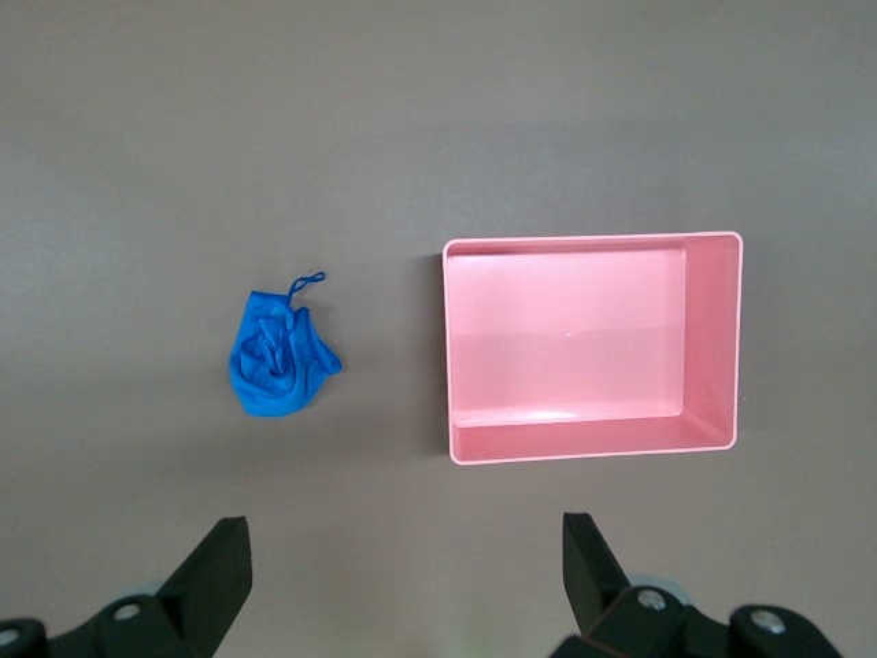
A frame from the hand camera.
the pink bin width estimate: 32.8 centimeters
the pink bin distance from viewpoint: 66.3 centimeters
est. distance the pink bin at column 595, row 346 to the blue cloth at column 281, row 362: 38.2 centimeters
